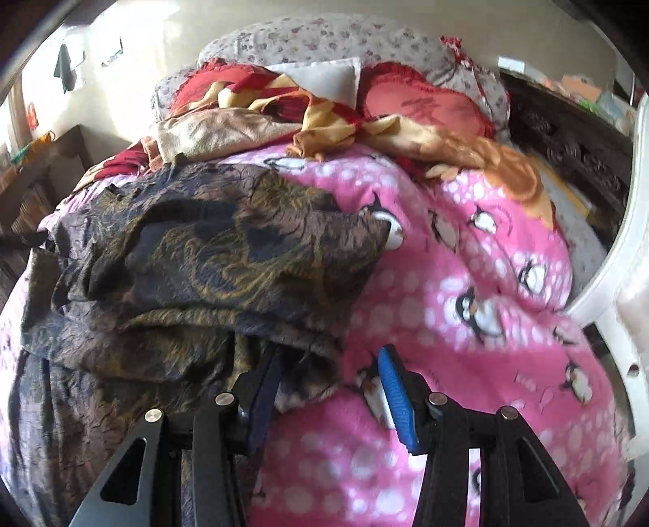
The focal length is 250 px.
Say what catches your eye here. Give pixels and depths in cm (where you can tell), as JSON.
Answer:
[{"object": "garment", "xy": [211, 251], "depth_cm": 14.5}, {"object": "white plastic chair", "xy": [621, 260]}]

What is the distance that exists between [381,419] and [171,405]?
0.469 ft

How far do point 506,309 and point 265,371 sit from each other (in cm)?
20.3

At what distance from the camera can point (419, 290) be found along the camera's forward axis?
0.183m

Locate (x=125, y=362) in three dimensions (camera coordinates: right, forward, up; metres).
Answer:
(-0.151, 0.137, -0.056)

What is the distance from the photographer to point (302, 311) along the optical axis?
0.140 meters

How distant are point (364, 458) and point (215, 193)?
0.232 metres

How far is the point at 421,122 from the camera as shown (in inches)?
20.18

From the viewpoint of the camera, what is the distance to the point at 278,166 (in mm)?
230

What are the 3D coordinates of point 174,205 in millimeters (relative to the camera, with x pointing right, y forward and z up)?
(-130, 177, 70)

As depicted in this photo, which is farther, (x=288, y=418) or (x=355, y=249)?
(x=355, y=249)

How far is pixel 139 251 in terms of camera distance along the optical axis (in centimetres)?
15.6

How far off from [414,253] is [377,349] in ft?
0.258

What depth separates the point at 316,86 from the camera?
0.515m

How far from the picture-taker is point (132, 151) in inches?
10.83

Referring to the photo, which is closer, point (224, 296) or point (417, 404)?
point (417, 404)

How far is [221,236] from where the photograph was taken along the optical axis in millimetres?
151

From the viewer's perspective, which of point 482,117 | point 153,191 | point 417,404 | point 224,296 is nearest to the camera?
point 417,404
